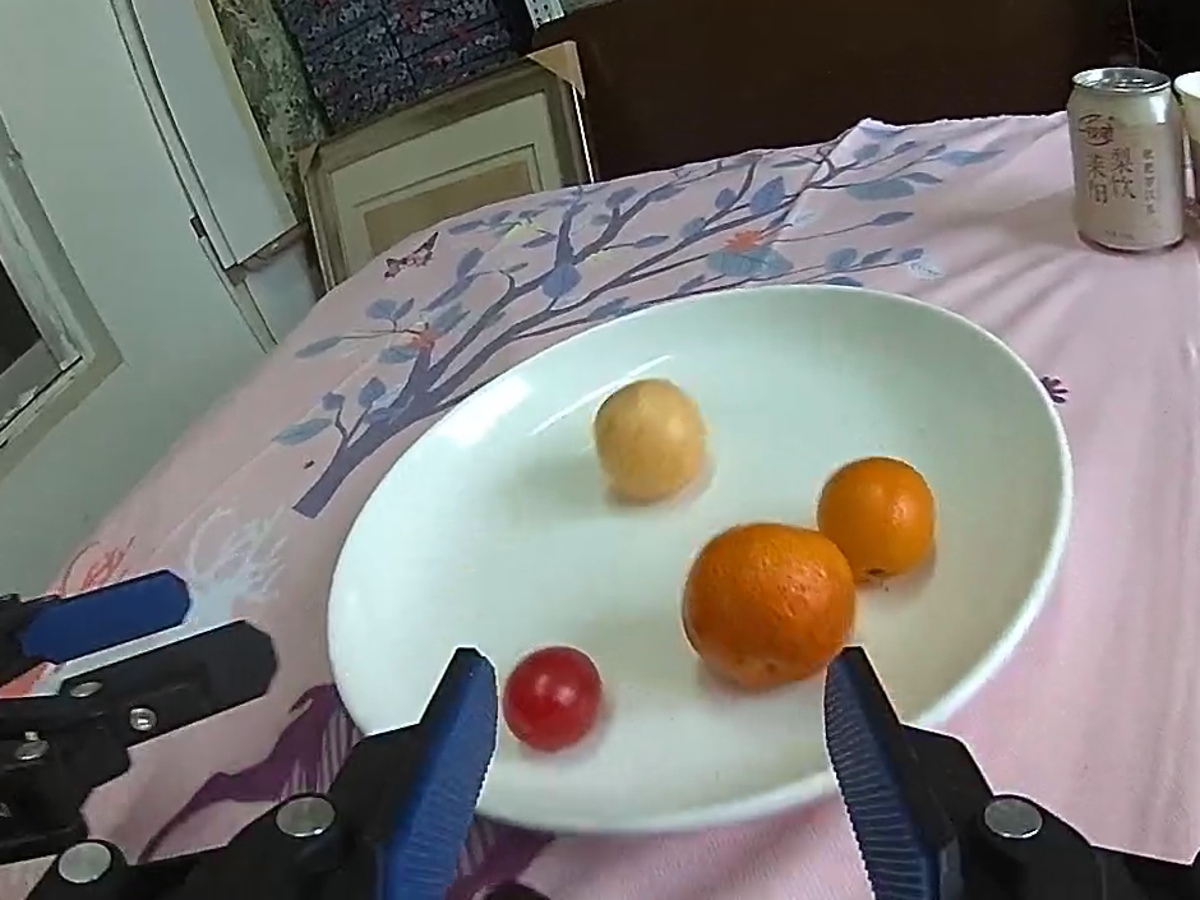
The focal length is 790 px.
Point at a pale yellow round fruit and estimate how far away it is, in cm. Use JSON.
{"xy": [650, 442], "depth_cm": 28.4}
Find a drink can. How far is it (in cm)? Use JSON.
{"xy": [1122, 161], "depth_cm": 32.2}
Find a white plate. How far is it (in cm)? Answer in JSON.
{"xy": [961, 615], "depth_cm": 20.7}
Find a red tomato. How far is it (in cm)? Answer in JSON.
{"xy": [552, 697], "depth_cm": 20.6}
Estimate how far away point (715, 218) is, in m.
0.530
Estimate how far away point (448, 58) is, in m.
1.321
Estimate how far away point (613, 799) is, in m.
0.195
